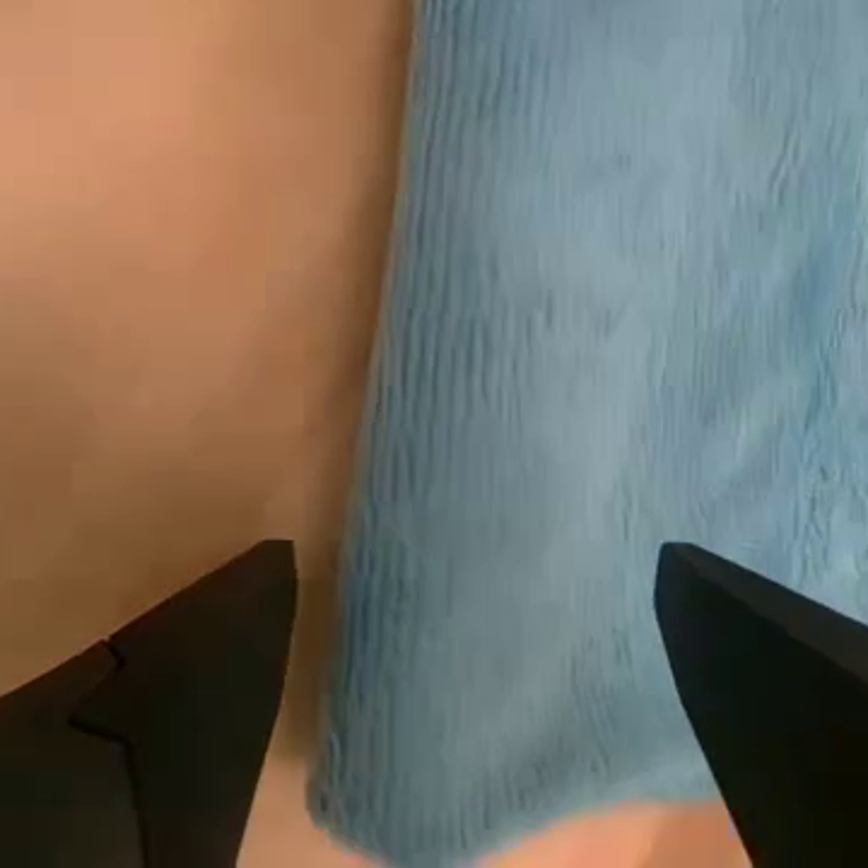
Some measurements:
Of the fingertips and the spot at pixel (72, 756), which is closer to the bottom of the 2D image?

the spot at pixel (72, 756)

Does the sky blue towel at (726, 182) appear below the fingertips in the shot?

no

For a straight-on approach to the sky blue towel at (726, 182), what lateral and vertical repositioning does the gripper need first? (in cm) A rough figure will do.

right: 5 centimetres; up: 5 centimetres

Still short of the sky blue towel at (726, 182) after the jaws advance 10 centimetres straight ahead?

no

